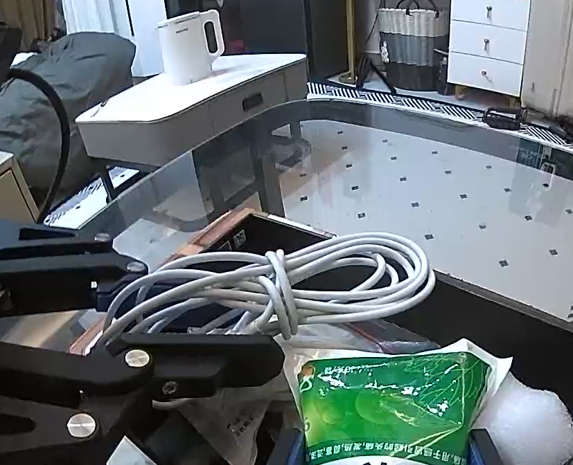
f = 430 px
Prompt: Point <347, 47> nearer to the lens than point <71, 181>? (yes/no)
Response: no

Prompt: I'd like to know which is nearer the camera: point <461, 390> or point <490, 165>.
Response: point <461, 390>

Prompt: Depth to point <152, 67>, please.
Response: 3.106 meters

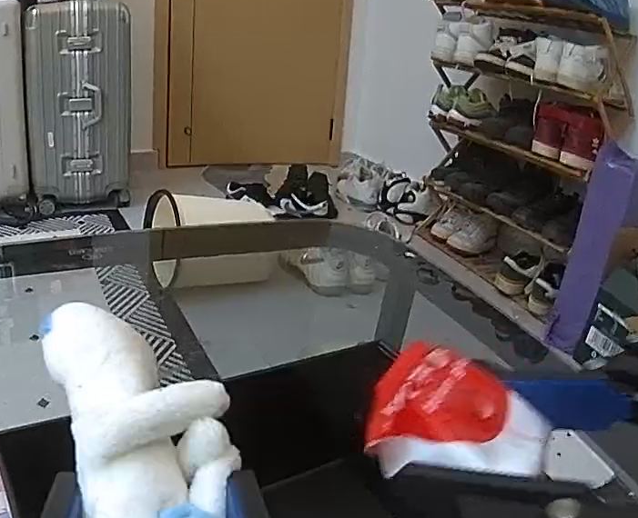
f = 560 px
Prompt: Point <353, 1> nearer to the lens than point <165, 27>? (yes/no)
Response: no

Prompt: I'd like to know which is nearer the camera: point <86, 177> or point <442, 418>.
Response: point <442, 418>

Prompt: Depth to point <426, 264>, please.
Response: 0.580 meters

